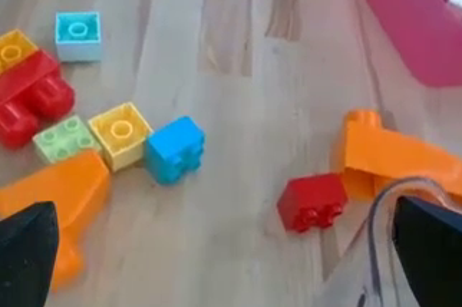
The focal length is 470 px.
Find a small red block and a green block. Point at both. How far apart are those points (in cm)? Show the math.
Small red block: at (312, 201), depth ≈ 27.1 cm
Green block: at (66, 139), depth ≈ 28.9 cm
Gap in the image plane ≈ 15.1 cm
Depth gap = 28.9 − 27.1 = 1.8 cm
Distance = √(gap in the image plane² + depth gap²) = √(15.1² + 1.8²) = 15.2 cm
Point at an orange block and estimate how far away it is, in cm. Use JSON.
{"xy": [69, 184], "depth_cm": 26.0}
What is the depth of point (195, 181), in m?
0.30
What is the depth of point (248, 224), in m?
0.29
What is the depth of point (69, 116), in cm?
32.2
